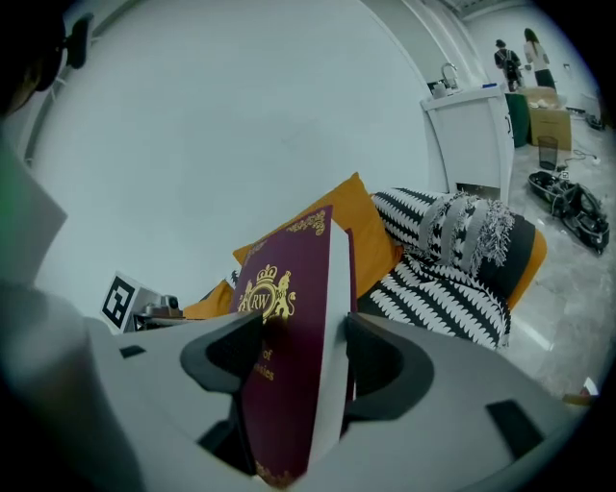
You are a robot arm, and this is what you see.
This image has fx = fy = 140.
Query: What's the range from the camera to the spot at (221, 159) (centimeters)? Round it. Number only.
Result: 48
Query: Locate the book and estimate the distance from the camera (centimeters). It may not be in the frame, in which case answer "unknown".
Result: (288, 356), 9cm
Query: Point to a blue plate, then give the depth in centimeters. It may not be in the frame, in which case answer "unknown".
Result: unknown
